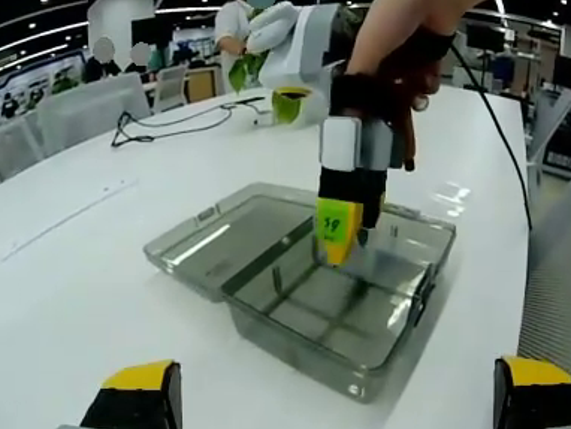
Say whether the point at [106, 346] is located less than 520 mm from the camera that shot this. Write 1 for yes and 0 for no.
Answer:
1
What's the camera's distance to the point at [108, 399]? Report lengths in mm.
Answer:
Looks like 68 mm.
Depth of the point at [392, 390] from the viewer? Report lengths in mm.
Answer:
Approximately 166 mm.
